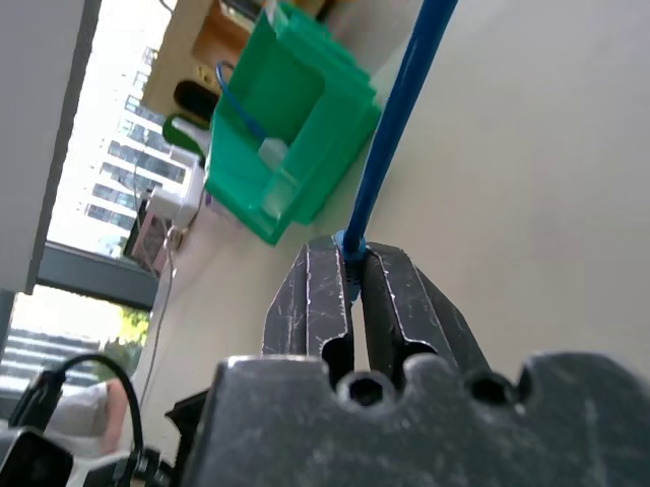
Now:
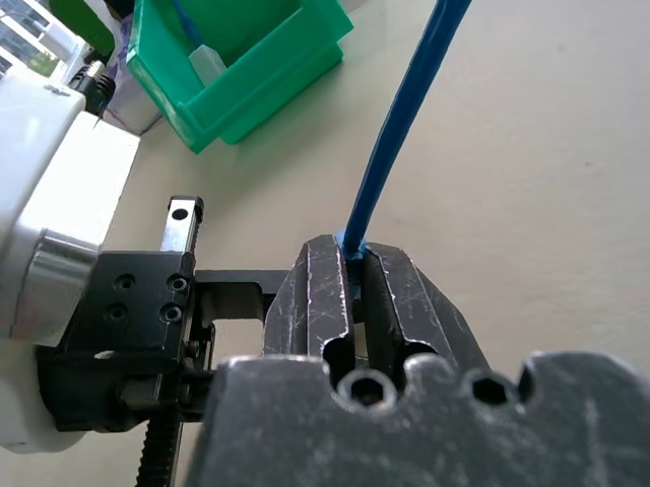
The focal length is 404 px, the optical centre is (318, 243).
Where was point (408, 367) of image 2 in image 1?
on the gripper
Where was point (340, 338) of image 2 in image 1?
on the gripper
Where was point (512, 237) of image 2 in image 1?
[559, 316]
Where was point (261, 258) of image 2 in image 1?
hidden
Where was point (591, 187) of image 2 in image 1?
[644, 241]
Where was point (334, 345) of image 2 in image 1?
on the gripper
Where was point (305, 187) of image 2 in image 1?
hidden
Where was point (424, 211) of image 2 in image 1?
[467, 289]
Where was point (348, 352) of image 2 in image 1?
on the gripper
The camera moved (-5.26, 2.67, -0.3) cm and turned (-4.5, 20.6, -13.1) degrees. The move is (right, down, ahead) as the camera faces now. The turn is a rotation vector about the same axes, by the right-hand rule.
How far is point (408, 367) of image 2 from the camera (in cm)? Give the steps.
Match in image 1: it moves with the camera, so can't triangulate
Estimated depth: about 5.4 cm
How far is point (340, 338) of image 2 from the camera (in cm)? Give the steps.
Match in image 1: it moves with the camera, so can't triangulate
Estimated depth: about 6.5 cm
